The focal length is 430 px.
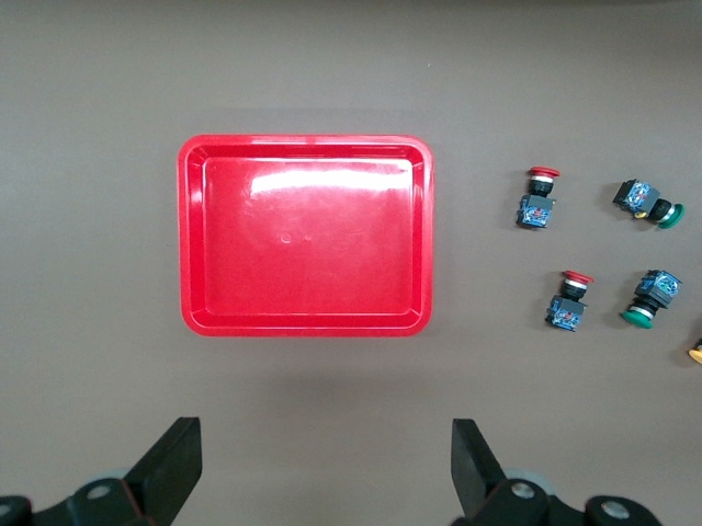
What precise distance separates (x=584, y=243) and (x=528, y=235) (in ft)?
0.26

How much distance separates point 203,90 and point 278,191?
16.6 centimetres

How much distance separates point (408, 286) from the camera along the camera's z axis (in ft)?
1.92

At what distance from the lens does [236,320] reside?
0.57 m

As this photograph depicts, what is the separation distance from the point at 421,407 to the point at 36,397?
0.54 meters

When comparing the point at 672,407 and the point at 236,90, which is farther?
the point at 672,407

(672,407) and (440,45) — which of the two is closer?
(440,45)

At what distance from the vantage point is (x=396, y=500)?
0.61 metres

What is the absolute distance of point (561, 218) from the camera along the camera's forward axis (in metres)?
0.58

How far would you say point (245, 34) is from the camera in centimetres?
55.8

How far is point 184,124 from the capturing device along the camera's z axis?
56.7 cm

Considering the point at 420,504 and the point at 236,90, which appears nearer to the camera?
the point at 236,90

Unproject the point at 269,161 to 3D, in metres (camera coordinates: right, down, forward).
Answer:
(-0.114, -0.143, 0.571)

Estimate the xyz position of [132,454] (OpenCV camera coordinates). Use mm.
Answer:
(-318, 267, 603)

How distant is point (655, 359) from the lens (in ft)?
1.98

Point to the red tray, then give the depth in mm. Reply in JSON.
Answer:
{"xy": [305, 235], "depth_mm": 579}

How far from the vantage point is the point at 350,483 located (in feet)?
2.00

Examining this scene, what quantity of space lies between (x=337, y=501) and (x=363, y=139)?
1.670 ft
